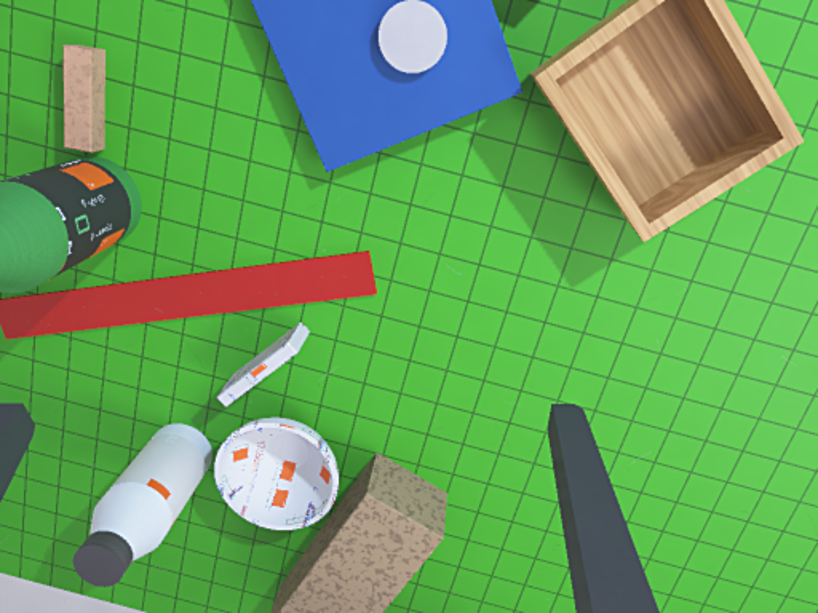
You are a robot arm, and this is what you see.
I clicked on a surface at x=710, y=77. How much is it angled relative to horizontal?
0°
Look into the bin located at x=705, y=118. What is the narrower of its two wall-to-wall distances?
8 cm
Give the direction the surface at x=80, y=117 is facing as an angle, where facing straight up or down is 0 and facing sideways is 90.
0°
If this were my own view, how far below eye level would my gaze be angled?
69°
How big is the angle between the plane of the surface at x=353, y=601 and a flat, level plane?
0°
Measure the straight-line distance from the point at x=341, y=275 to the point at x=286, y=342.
6 cm
